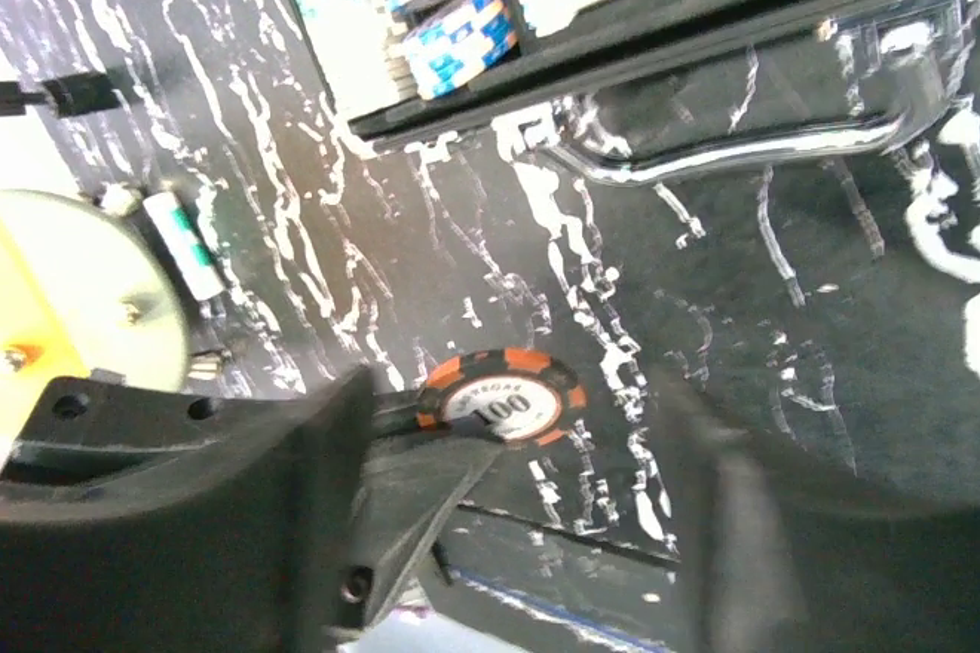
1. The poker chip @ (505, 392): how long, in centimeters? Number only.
3.6
